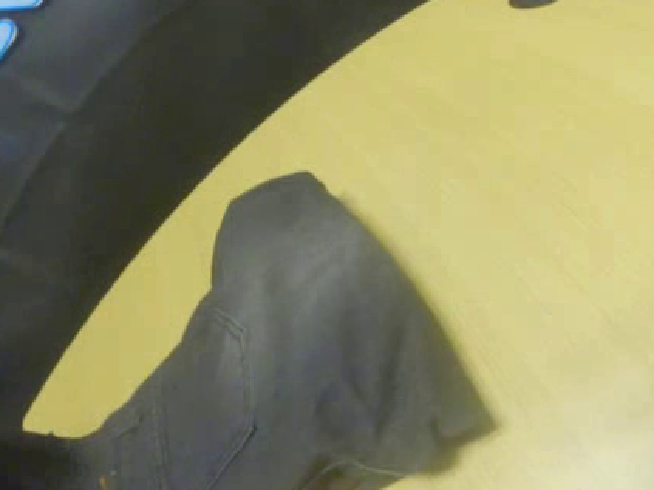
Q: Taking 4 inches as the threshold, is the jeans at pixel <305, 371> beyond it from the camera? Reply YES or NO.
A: YES
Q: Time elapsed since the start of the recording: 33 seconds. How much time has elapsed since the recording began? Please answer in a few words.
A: 33 seconds.
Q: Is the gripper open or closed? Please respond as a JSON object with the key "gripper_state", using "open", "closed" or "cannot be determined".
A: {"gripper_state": "cannot be determined"}
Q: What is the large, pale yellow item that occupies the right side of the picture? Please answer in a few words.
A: A tabletop.
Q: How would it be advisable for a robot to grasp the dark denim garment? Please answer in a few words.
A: Pinch a raised fold of fabric.
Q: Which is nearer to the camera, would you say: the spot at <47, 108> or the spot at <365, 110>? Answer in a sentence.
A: Out of the spot at <47, 108> and the spot at <365, 110>, closest to the camera is the spot at <365, 110>.
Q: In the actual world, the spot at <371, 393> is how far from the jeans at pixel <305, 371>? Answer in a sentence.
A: A straight line from the spot at <371, 393> to the jeans at pixel <305, 371> would be 1.5 inches long.
